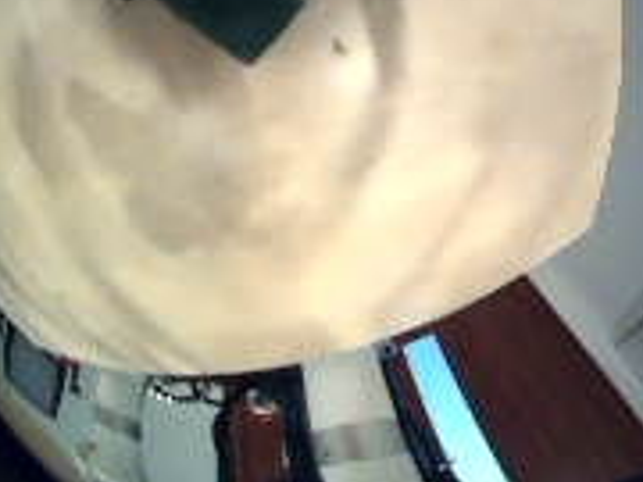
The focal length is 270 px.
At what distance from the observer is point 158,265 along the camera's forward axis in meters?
0.19

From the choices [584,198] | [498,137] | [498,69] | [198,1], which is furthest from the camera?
[584,198]

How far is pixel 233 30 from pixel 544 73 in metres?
0.17

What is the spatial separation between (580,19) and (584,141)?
4.09 inches

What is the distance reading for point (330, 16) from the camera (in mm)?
84

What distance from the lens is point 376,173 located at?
5.68 inches

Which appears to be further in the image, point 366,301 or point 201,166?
point 366,301

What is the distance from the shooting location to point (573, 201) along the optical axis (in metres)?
0.19

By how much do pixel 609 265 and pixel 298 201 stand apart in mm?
1136

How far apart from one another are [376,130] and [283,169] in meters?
0.05

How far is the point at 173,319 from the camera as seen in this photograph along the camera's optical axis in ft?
0.81

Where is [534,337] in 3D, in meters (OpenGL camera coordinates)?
(0.946, -0.571, -1.099)

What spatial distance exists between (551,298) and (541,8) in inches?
56.79

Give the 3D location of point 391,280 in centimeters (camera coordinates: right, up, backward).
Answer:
(5.3, -3.3, -21.9)

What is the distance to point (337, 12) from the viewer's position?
8.3cm

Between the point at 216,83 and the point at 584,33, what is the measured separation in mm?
224

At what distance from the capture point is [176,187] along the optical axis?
0.15 m

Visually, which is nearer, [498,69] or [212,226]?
[498,69]

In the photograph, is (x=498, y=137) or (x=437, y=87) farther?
(x=498, y=137)

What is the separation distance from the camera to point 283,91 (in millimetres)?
109

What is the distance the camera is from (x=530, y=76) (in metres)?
0.10

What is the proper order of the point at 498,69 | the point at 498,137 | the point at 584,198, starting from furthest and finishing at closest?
the point at 584,198, the point at 498,137, the point at 498,69

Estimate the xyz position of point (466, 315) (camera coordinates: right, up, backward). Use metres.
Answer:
(0.725, -0.452, -1.369)
